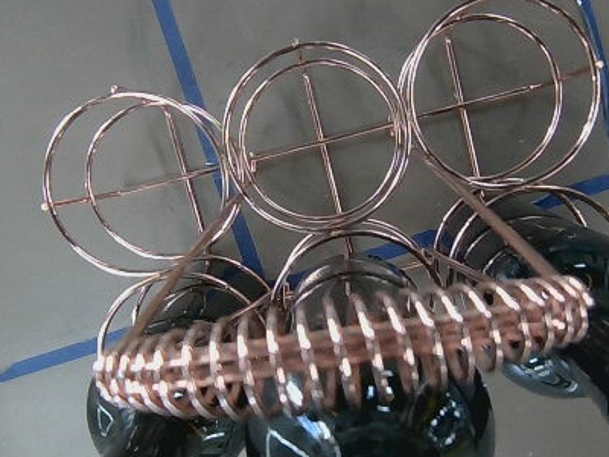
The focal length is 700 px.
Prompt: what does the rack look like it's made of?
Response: it looks like it's made of shiny copper-coloured metal wire.

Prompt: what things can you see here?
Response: a wire rack, dark bottles, blue lines, a grey surface

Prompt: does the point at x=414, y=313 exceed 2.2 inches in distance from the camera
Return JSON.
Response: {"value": true}

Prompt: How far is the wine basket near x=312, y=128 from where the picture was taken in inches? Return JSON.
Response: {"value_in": 17.1}

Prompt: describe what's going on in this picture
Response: a copper-coloured wire rack with round slots and a coiled handle is holding some dark, glossy bottles on a grey surface marked with blue lines.

